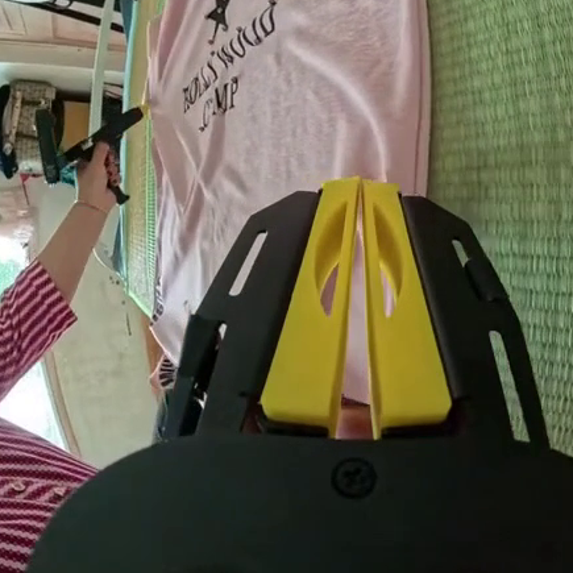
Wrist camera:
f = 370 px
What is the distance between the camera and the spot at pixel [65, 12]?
881 millimeters.

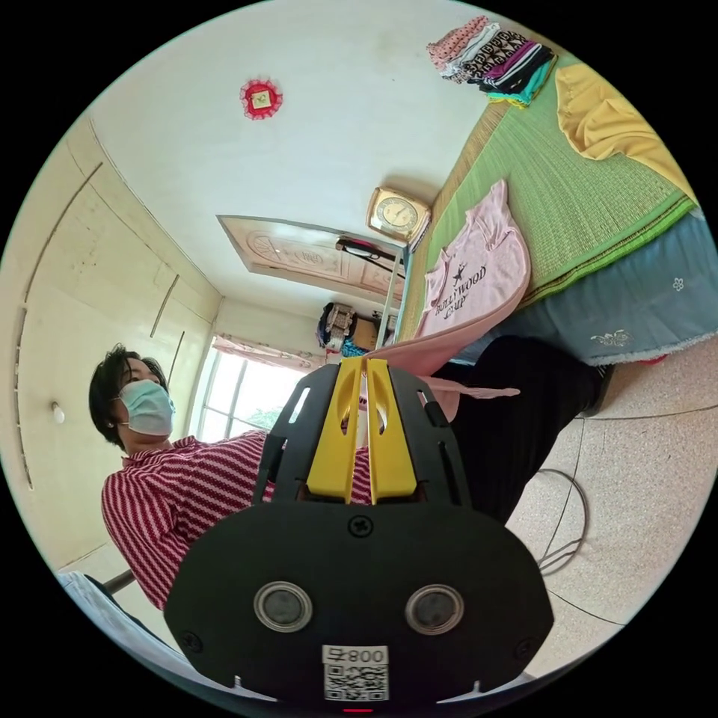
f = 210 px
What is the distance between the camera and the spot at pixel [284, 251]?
1734 millimeters.

